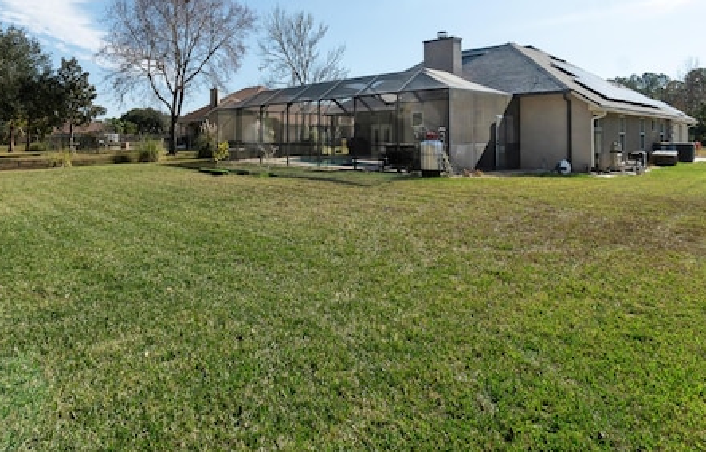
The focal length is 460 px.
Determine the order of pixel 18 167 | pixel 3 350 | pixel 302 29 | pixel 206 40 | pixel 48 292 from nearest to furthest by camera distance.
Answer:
pixel 3 350, pixel 48 292, pixel 18 167, pixel 206 40, pixel 302 29

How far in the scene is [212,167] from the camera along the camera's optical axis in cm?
1521

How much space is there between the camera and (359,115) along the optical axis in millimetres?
20528

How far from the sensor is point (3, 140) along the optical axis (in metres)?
38.6

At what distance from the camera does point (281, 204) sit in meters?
8.06

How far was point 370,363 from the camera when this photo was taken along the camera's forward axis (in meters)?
2.74

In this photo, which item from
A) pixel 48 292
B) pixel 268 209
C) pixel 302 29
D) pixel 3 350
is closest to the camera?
pixel 3 350

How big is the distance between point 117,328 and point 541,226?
5.38 meters

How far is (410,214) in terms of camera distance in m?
7.29

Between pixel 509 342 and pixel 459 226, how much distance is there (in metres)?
3.45

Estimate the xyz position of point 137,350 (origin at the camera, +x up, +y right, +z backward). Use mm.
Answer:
(-764, -1329, -2777)

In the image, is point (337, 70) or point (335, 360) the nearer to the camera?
point (335, 360)

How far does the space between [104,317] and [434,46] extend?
16468 millimetres

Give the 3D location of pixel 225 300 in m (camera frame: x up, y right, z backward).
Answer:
(-0.58, -1.02, -3.62)

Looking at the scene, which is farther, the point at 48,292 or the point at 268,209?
the point at 268,209

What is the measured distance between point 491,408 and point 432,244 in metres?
3.15

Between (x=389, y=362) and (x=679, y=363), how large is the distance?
5.33 feet

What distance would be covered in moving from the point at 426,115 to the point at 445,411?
507 inches

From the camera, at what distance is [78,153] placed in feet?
75.1

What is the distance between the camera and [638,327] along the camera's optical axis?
335 cm

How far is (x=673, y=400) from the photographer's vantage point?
8.19ft

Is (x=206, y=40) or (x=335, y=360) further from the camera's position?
(x=206, y=40)

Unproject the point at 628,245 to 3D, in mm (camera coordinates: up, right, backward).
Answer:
(-196, 3090, -5578)
